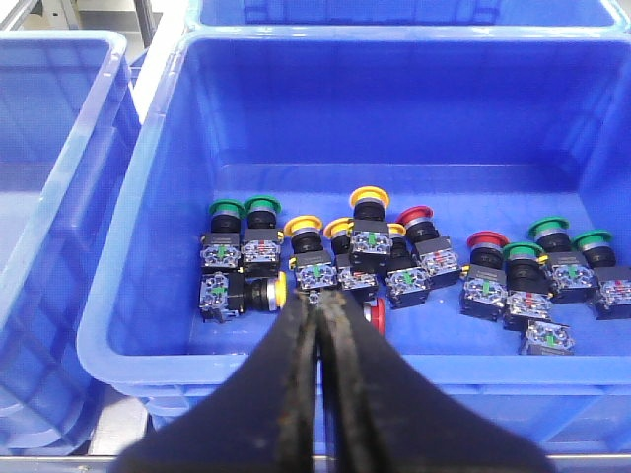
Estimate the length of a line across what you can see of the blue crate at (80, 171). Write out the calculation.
Physical span ≈ 34.7 cm
Edge pixels: (69, 33), (69, 451)
Span in pixels = 451 - 33 = 418 px
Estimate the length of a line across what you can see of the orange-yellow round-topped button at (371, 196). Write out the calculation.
Physical span ≈ 3.7 cm
Edge pixels: (350, 196), (388, 197)
Span in pixels = √((388 - 350)² + (197 - 196)²) = 38 px
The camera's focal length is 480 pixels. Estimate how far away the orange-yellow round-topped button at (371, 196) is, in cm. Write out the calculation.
Distance = focal length · physical span / span in pixels = 480 · 3.7 / 38 = 46.7 cm
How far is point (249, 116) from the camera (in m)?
0.503
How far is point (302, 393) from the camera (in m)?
0.079
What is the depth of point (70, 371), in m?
0.341
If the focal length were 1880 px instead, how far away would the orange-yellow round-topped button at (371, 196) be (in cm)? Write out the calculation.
Distance = focal length · physical span / span in pixels = 1880 · 3.7 / 38 = 183.1 cm
